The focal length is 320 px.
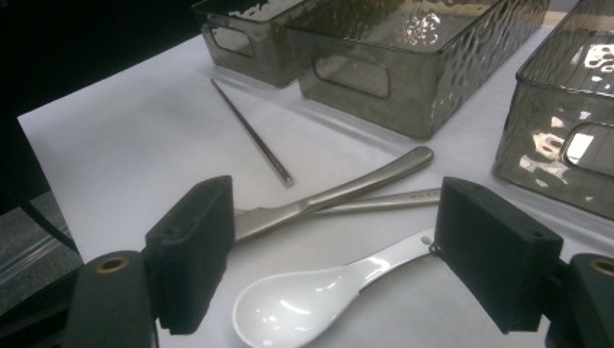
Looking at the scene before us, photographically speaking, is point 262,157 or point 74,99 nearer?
point 262,157

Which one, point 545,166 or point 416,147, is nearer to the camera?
point 545,166

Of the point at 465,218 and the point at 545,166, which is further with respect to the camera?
the point at 545,166

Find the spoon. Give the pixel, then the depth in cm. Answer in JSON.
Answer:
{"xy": [304, 297], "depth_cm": 17.5}

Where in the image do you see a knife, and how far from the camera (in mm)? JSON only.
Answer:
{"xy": [341, 192], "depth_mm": 225}

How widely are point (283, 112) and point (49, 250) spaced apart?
1313mm

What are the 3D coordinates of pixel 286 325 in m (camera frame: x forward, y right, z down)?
(0.166, -0.010, 0.080)

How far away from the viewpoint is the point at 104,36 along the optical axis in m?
0.992

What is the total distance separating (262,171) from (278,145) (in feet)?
0.112

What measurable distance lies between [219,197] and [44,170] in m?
0.356

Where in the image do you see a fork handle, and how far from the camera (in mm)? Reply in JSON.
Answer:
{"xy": [394, 200], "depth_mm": 219}

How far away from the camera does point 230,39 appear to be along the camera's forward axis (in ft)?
1.216

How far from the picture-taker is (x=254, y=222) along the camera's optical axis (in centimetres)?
21.5

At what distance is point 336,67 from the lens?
0.902 ft

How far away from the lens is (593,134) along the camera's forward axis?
0.160m

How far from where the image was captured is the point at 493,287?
7.7 cm

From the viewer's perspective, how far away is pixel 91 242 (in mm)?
247

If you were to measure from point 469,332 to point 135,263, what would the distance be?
163 millimetres

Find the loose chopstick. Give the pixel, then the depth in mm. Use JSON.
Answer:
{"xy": [249, 131], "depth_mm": 312}

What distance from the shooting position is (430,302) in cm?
17.2

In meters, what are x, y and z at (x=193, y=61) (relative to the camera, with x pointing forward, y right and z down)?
(0.467, -0.168, -0.169)
